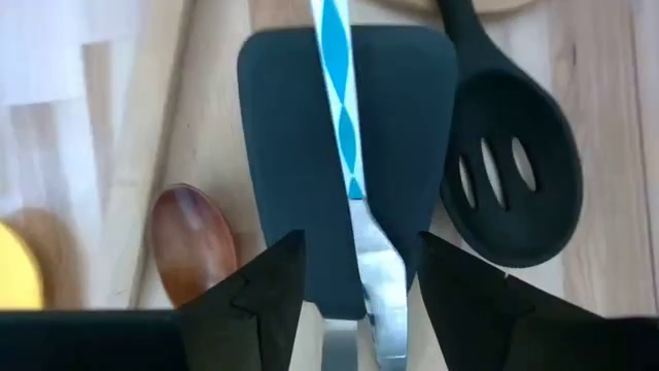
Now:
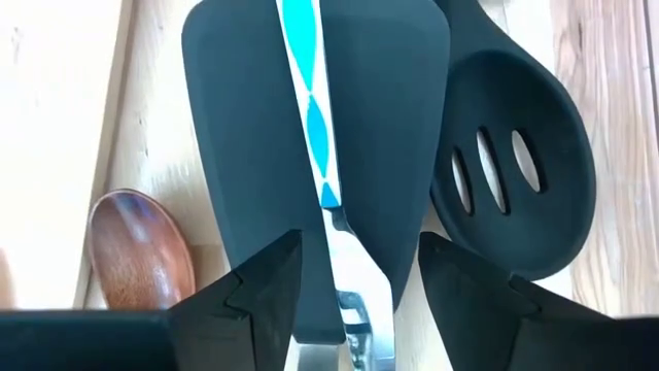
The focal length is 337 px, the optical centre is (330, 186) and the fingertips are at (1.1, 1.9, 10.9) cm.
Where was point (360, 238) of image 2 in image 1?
[381, 224]
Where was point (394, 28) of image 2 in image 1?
[411, 54]
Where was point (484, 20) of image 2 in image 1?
[488, 43]
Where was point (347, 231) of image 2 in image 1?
[369, 218]
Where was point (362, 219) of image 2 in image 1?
[382, 207]
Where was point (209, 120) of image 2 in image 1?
[255, 128]
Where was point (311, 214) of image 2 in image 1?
[338, 205]
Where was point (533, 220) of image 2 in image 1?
[530, 216]
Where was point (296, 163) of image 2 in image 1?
[326, 162]
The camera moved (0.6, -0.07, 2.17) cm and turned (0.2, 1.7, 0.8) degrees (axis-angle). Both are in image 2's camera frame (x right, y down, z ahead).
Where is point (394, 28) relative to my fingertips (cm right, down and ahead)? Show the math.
Match in image 1: (411, 54)
Lens distortion: small
Corrected for the turn = (411, 54) rotated by (-0.2, -1.7, -0.8) degrees = (399, 55)
Shift in y = 55 − 28 = 27 px
Pixels from centre = 55 − 186 = -131 px
Depth = (focal length × move down − pixels from centre × move ahead) / shift = (337 × (-0.07) − (-131) × 2.17) / 27 = (-23.59 − (-284.27)) / 27 = 260.68 / 27 = 9.7 cm
Right of the camera = (x − centre x) × depth / focal length = (394 − 330) × 9.7 / 337 = 1.8 cm
Down from the camera = (y − centre y) × depth / focal length = (28 − 186) × 9.7 / 337 = -4.5 cm
Offset = (right, down, depth) − fingertips = (1.8, -4.5, 9.7) − (1.1, 1.9, 10.9) = (0.7, -6.4, -1.2) cm
Between the fingers? no
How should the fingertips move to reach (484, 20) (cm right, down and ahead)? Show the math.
Match in image 1: (488, 43)
Lens distortion: small
Corrected for the turn = (488, 43) rotated by (-0.2, -1.7, -0.8) degrees = (474, 44)
Shift in y = 44 − 20 = 24 px
Pixels from centre = 44 − 186 = -142 px
Depth = (focal length × move down − pixels from centre × move ahead) / shift = (337 × (-0.07) − (-142) × 2.17) / 24 = (-23.59 − (-308.14)) / 24 = 284.55 / 24 = 11.9 cm
Right of the camera = (x − centre x) × depth / focal length = (484 − 330) × 11.9 / 337 = 5.4 cm
Down from the camera = (y − centre y) × depth / focal length = (20 − 186) × 11.9 / 337 = -5.9 cm
Offset = (right, down, depth) − fingertips = (5.4, -5.9, 11.9) − (1.1, 1.9, 10.9) = (4.3, -7.8, 1.0) cm
Between the fingers? no
